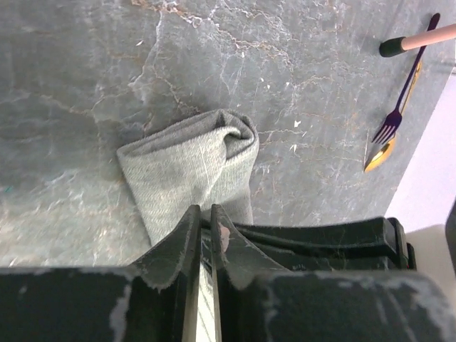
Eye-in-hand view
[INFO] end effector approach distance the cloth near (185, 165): 23 millimetres
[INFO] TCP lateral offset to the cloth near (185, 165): left: 10 millimetres
